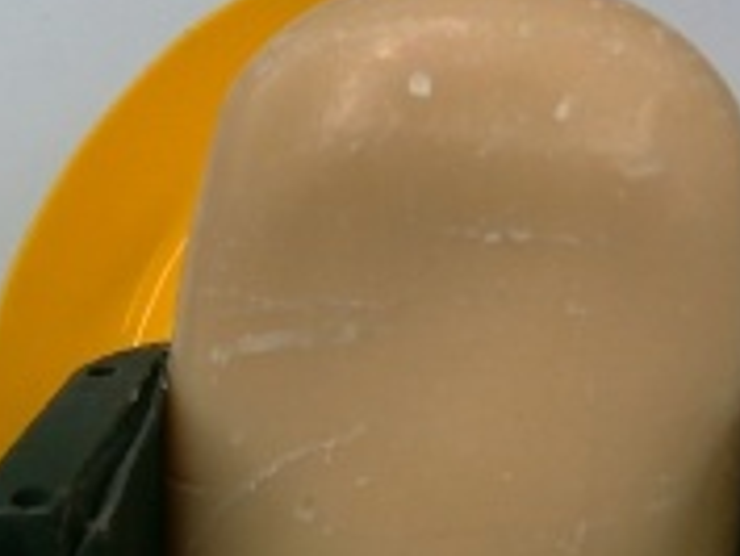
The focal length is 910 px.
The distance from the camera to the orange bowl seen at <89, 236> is 16.7 centimetres.
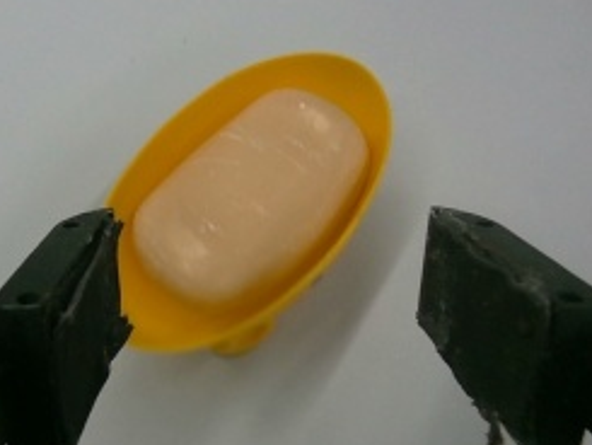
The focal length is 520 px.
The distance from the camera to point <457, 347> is 9.1 centimetres.
